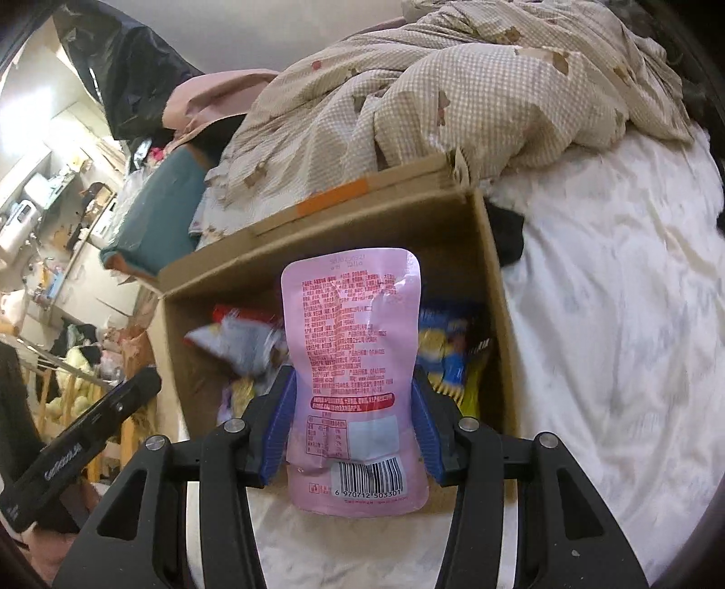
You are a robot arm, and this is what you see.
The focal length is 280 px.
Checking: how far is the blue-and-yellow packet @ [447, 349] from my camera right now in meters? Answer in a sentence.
From the lens, the blue-and-yellow packet @ [447, 349] is about 0.169 m away.
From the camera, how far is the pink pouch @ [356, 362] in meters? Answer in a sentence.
Seen from the camera, the pink pouch @ [356, 362] lies at a depth of 0.100 m.
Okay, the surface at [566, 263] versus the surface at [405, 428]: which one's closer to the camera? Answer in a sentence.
Measured from the camera, the closer of the surface at [566, 263] and the surface at [405, 428] is the surface at [405, 428].
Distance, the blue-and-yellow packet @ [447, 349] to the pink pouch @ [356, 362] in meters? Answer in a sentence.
The real-world distance between the blue-and-yellow packet @ [447, 349] and the pink pouch @ [356, 362] is approximately 0.091 m.
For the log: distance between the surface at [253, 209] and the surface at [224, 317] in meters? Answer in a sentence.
The distance separating the surface at [253, 209] and the surface at [224, 317] is roughly 0.399 m.
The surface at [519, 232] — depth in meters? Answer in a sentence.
Measured from the camera, the surface at [519, 232] is 0.246 m away.
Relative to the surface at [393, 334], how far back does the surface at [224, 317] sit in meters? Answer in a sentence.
The front-to-back separation from the surface at [393, 334] back to the surface at [224, 317] is 0.115 m.
